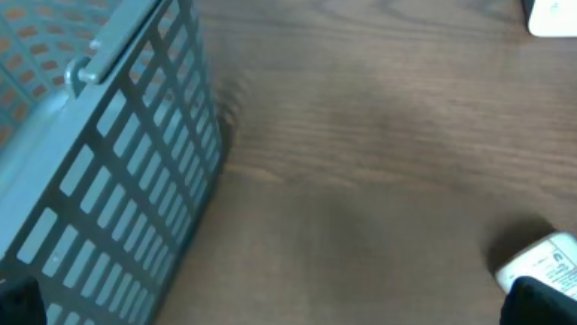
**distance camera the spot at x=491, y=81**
Roughly 0.519 metres from the viewpoint.

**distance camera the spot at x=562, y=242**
Roughly 0.365 metres from the viewpoint.

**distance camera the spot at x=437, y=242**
Roughly 0.442 metres from the viewpoint.

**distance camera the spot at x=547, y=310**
Roughly 0.086 metres from the viewpoint.

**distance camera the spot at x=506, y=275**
Roughly 0.383 metres from the viewpoint.

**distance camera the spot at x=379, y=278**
Roughly 0.433 metres from the viewpoint.

